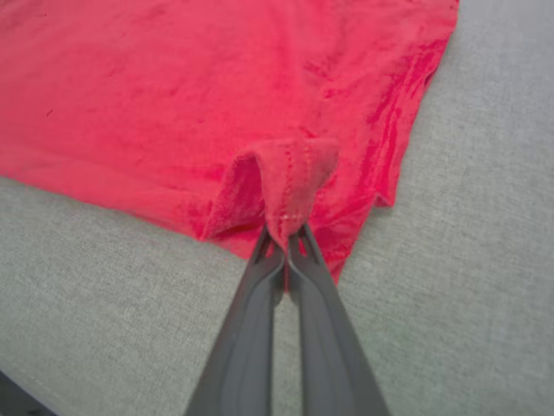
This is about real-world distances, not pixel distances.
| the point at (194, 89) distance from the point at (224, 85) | 0.8 in. |
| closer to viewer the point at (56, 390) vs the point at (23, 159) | The point at (56, 390). |
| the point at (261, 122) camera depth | 7.1 in. |
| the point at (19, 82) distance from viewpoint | 8.4 in. |
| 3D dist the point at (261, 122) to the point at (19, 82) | 7.8 in. |
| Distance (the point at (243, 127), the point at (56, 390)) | 6.9 in. |
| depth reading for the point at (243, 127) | 7.1 in. |
